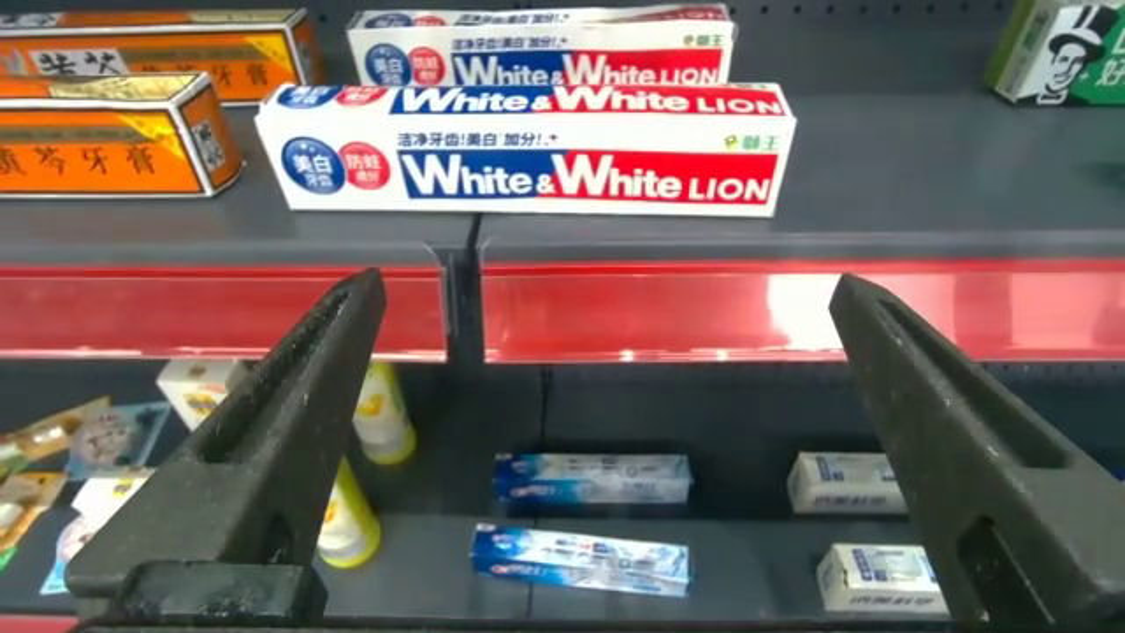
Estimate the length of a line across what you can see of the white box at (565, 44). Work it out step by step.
Actual span: about 20.7 cm
Edge pixels: (352, 46), (733, 43)
Span in pixels = sqrt((733 - 352)^2 + (46 - 43)^2) = 381 px
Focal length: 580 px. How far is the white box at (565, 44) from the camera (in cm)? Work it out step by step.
Distance from the camera = focal length * actual span / span in pixels = 580 * 20.7 / 381 = 31.5 cm
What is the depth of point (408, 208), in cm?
24.5
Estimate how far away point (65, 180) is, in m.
0.26
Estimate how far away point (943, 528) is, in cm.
9.1
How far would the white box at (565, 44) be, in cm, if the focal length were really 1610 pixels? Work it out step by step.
Distance from the camera = focal length * actual span / span in pixels = 1610 * 20.7 / 381 = 87.5 cm
